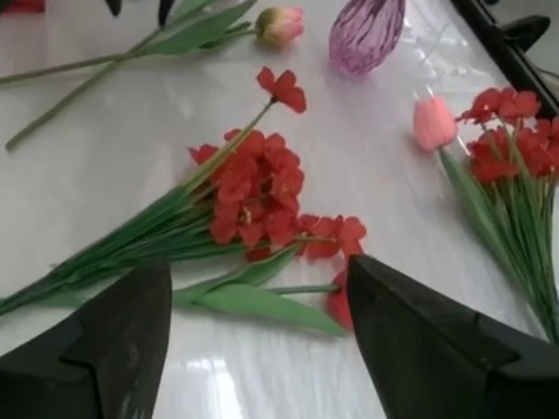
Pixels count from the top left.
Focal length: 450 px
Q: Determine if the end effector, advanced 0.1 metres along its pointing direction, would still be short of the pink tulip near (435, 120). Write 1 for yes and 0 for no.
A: 1
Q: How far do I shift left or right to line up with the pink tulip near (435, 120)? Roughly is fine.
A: right by 7 inches
